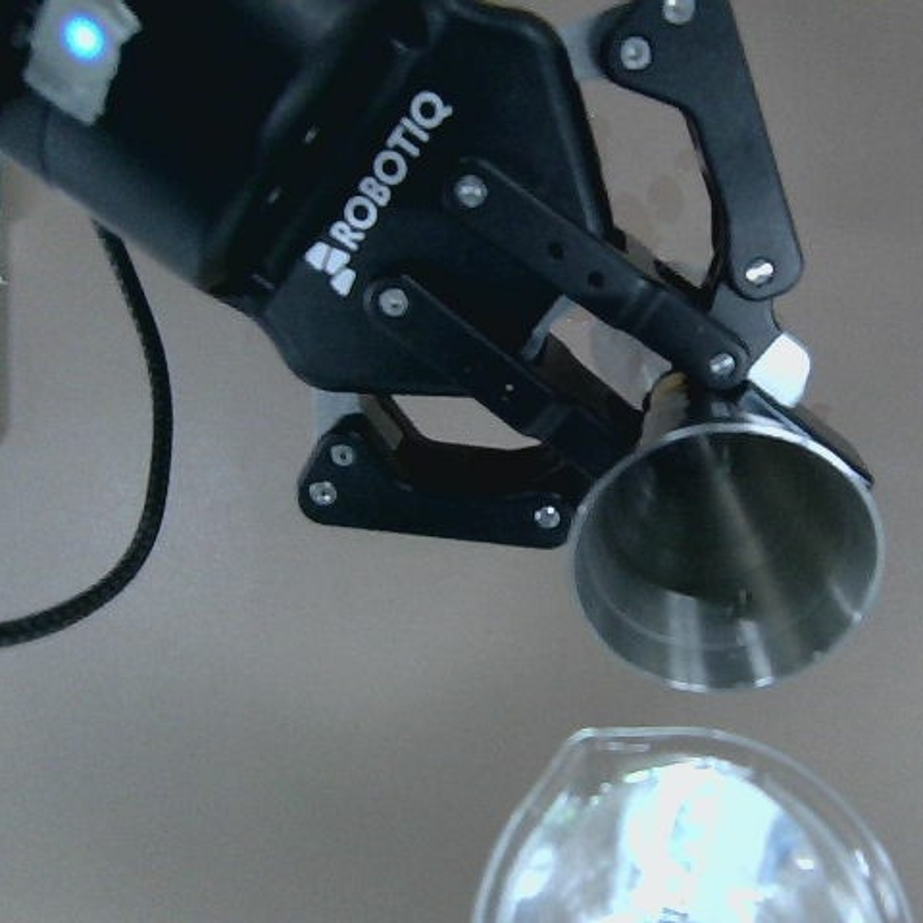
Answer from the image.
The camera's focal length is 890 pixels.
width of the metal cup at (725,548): 5.1 cm
